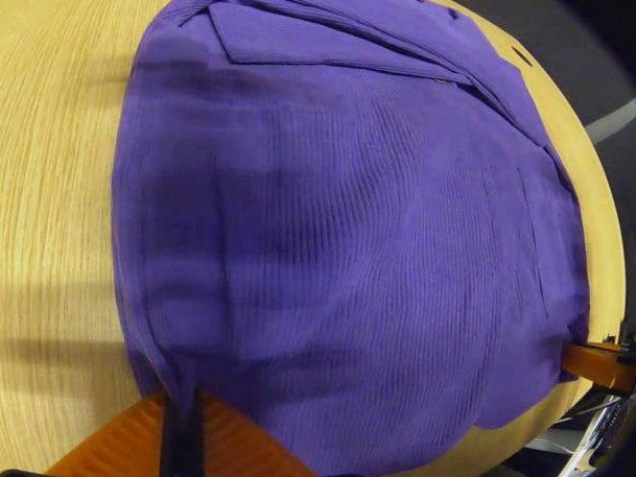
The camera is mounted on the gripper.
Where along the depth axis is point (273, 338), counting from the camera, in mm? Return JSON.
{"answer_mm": 140}

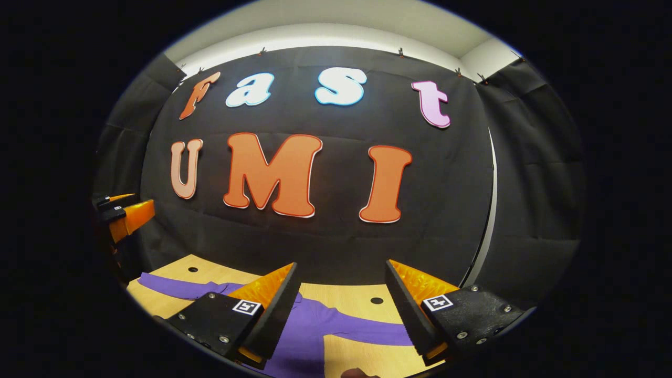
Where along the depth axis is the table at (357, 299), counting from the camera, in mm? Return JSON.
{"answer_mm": 566}

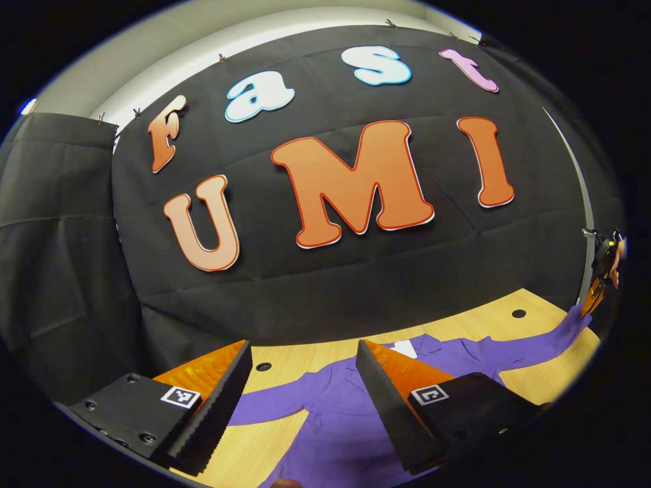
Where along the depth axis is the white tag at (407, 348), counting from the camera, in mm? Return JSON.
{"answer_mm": 579}

